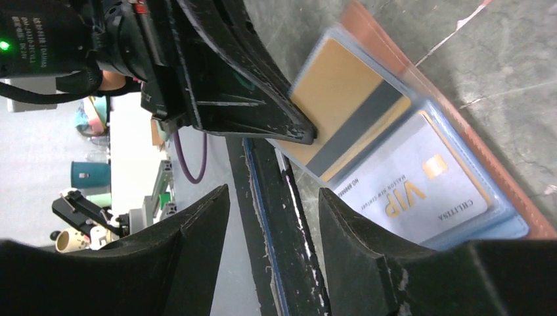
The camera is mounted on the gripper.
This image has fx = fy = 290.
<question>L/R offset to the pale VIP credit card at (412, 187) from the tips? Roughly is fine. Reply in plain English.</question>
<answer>Compared with the fingertips, the pale VIP credit card at (412, 187) sits off to the side by 75 mm right.</answer>
